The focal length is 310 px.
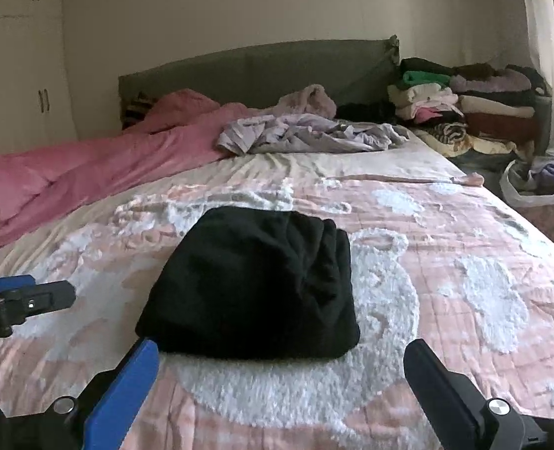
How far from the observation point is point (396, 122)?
1.63 metres

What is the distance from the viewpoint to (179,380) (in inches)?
9.15

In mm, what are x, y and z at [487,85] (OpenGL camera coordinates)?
(1199, 849, -1323)

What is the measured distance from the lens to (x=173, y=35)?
2.02 m

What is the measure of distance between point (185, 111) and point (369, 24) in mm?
1485

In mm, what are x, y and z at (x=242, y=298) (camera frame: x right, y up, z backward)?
(-31, -65, -263)

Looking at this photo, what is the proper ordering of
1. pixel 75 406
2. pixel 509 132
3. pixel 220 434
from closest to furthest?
pixel 75 406 < pixel 220 434 < pixel 509 132

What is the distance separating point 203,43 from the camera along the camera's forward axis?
6.700ft

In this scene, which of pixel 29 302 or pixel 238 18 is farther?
pixel 238 18

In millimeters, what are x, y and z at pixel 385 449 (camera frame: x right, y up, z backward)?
(76, -154, -159)

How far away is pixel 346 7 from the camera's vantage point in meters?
1.82

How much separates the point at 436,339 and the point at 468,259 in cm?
17.1

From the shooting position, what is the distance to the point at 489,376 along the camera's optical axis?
0.631ft

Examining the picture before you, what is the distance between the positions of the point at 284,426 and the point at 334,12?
8.047ft

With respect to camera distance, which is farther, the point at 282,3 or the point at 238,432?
the point at 282,3

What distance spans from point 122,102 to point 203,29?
85.2 cm

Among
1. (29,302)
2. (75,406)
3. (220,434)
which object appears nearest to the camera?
(75,406)

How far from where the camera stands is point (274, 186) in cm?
71.1

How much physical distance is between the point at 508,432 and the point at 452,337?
230 mm

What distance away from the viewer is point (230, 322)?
0.25m

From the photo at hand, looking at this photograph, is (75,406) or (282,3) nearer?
(75,406)

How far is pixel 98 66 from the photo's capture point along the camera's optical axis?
2.14m

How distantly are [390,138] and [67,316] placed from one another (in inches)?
41.87
